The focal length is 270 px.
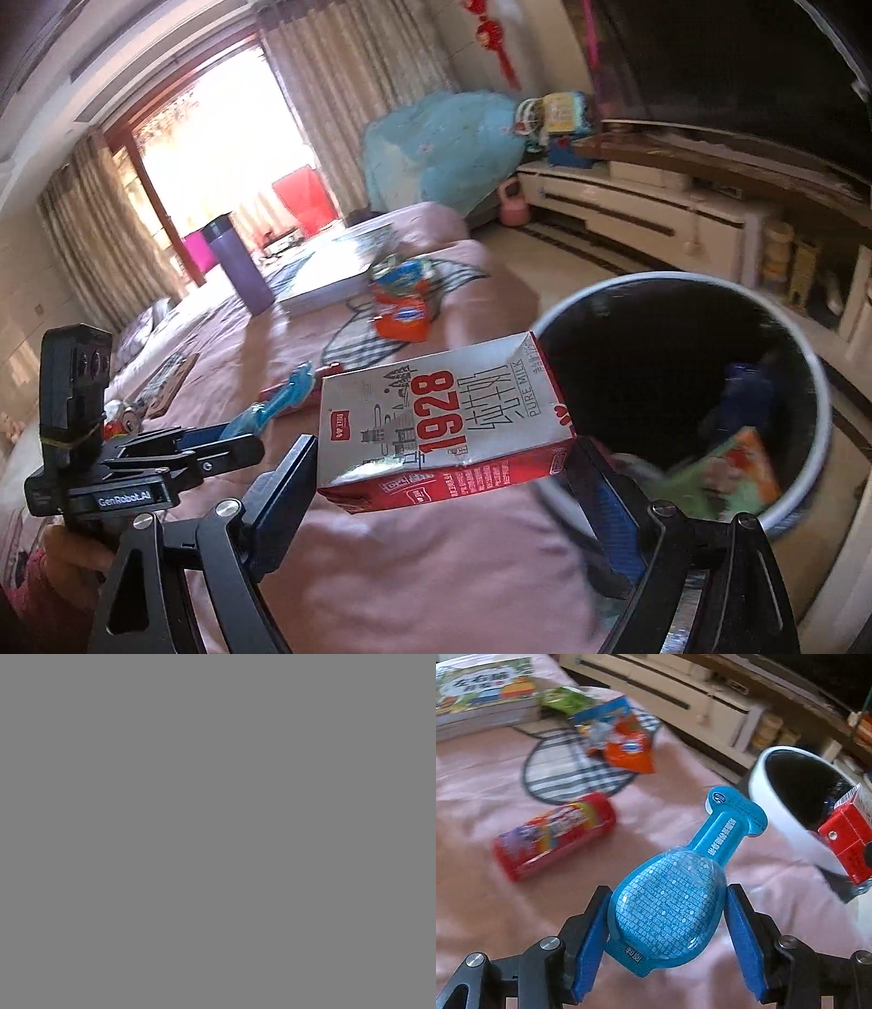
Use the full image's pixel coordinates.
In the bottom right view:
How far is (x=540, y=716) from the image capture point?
30.2cm

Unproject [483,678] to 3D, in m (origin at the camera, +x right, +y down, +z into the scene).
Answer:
(-0.248, -0.213, 0.289)

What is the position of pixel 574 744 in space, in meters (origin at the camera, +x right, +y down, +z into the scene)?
(-0.087, -0.094, 0.281)

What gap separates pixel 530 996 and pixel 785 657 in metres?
1.235

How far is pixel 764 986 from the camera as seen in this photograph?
64 mm

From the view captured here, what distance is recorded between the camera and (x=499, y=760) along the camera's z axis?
0.796 ft

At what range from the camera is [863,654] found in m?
0.647

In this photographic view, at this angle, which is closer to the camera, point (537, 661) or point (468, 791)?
point (468, 791)

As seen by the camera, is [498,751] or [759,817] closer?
[759,817]

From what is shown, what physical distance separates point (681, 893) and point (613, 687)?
1243 millimetres

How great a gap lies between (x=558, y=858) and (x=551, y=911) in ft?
0.124

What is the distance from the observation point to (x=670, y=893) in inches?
4.21

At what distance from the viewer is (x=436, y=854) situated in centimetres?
16.5

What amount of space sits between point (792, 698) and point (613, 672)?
0.779 metres

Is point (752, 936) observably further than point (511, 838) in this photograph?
No

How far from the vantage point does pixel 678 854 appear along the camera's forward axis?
117 millimetres

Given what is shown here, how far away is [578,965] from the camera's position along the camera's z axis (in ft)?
0.238
